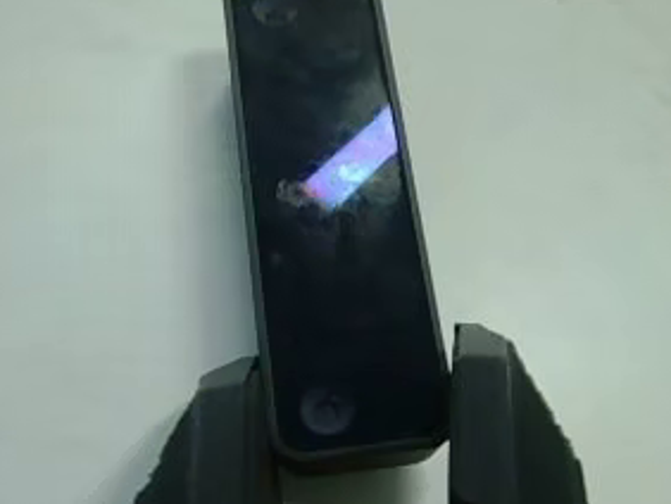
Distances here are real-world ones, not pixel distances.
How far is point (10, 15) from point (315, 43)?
90mm

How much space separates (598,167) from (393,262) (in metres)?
0.09

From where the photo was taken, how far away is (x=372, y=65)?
0.14m

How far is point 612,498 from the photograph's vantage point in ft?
0.48

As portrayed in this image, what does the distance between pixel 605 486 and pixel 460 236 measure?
0.07 m

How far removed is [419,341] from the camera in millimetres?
118

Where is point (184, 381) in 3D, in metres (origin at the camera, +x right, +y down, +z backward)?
(-0.032, 0.028, -0.149)

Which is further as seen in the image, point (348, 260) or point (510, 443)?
point (348, 260)

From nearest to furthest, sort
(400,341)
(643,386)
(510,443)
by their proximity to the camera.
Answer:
(510,443) < (400,341) < (643,386)

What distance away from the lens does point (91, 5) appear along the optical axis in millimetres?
193

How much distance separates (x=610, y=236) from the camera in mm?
178

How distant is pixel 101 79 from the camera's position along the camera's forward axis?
18.3cm

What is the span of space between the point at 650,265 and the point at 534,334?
0.04 meters

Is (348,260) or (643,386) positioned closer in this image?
(348,260)

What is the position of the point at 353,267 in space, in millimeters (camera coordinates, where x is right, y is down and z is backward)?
(3, 3, -124)

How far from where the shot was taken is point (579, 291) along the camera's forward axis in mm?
169

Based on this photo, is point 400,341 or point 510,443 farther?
point 400,341

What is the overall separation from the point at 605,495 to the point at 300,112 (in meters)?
0.10

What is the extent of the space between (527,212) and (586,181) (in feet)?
0.06

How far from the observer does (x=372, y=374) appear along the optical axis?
4.54 inches

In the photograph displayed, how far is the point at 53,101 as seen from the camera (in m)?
0.18

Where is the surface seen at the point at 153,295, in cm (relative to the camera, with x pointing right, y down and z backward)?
(-4.0, 1.0, -15.8)

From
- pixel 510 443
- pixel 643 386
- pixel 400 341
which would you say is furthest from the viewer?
pixel 643 386
